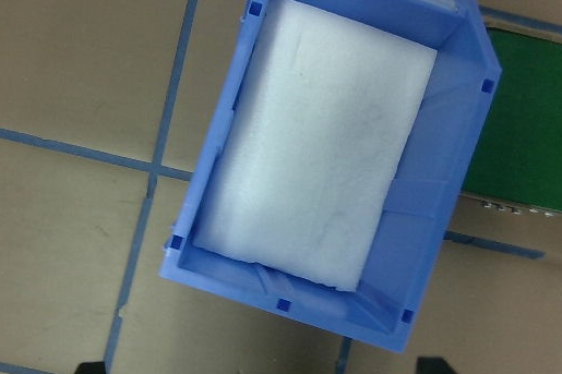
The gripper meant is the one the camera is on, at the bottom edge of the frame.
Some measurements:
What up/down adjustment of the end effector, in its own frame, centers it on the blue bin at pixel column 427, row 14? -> 186 millimetres up
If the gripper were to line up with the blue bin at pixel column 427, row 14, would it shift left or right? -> right
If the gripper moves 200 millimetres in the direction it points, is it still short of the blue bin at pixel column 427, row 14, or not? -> yep
